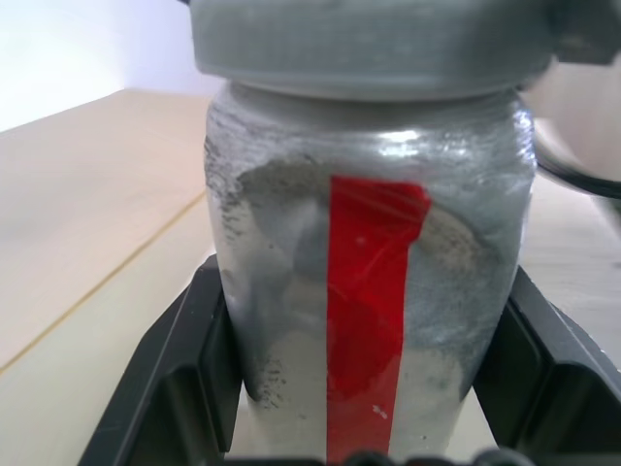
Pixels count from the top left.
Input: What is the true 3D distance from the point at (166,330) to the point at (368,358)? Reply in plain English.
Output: distance from the point at (166,330) to the point at (368,358) is roughly 34 millimetres
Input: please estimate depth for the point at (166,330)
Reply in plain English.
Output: The z-distance from the camera to the point at (166,330) is 64 millimetres.
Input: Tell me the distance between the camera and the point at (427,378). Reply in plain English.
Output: The point at (427,378) appears at a camera distance of 64 millimetres.
